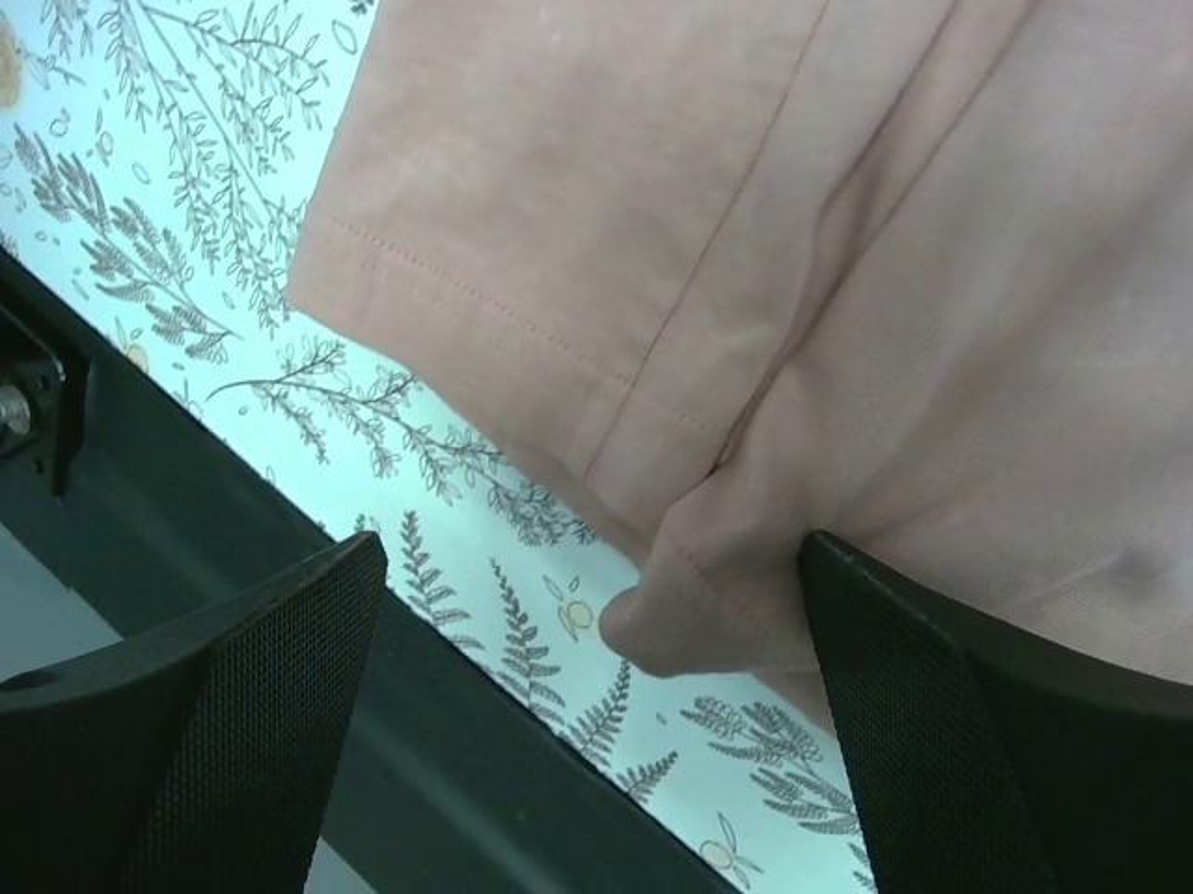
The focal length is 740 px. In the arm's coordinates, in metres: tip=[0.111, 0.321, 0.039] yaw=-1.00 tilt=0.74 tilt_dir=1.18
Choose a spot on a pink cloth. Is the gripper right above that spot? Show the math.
Pink cloth: at (768, 270)
Going straight down, the gripper lands at: (629, 520)
Offset right in the picture ≈ 0.027 m
Offset up in the picture ≈ 0.054 m
Picture right, in the arm's axes = (cos(yaw), sin(yaw)) = (cos(-1.00), sin(-1.00)) = (0.540, -0.841)
Picture up, in the arm's axes = (-sin(yaw), cos(yaw)) = (0.841, 0.540)
Move = offset right * picture right + offset up * picture up = 0.027 * (0.540, -0.841) + 0.054 * (0.841, 0.540) = (0.060, 0.006) m
Target = tip + move = (0.111, 0.321) + (0.060, 0.006) = (0.171, 0.327) m
Distance to move = sqrt(0.060^2 + 0.006^2) = 0.060 m
Lined up (within 0.02 m)? 0.060 >= 0.02, so no
